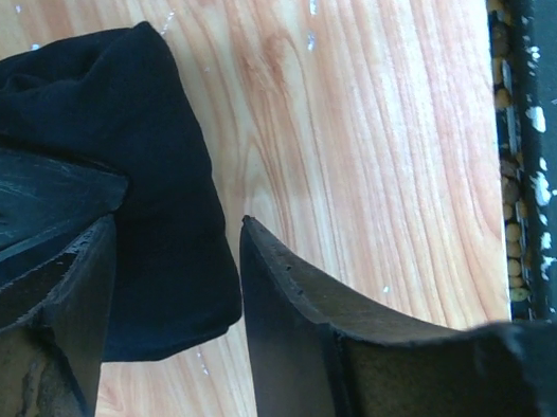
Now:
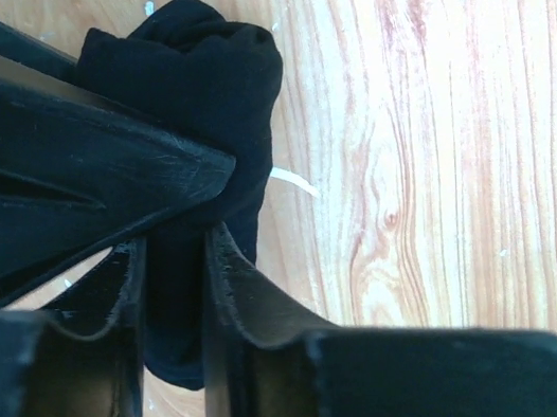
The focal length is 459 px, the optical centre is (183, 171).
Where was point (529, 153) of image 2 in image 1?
[397, 192]
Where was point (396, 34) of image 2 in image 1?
[255, 75]
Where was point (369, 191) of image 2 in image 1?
hidden
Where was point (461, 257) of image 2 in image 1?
hidden
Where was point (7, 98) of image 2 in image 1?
moved
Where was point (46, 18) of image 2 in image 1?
out of view
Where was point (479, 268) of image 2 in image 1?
hidden
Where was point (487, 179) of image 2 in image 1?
[359, 216]
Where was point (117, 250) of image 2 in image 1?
on the gripper
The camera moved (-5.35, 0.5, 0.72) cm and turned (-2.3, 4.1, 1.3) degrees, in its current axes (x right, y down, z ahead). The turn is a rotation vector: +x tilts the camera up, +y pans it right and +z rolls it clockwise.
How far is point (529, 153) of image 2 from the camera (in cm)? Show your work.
Match in image 1: (397, 192)
Lens distortion: too large to triangulate
Depth by eye ≈ 14.7 cm
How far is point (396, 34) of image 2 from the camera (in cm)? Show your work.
Match in image 1: (255, 75)
Lens distortion: small
Without the rotation = (255, 75) rotated by (2.3, -4.1, -1.3) degrees = (220, 55)
Shift in x = 220 - 396 = -176 px
Pixels from centre = 220 - 183 = 37 px
Depth = (focal length × move right - pixels from centre × move ahead) / shift = (459 × (-5.35) - 37 × 0.72) / (-176) = (-2455.65 - 26.64) / (-176) = -2482.29 / (-176) = 14.1 cm
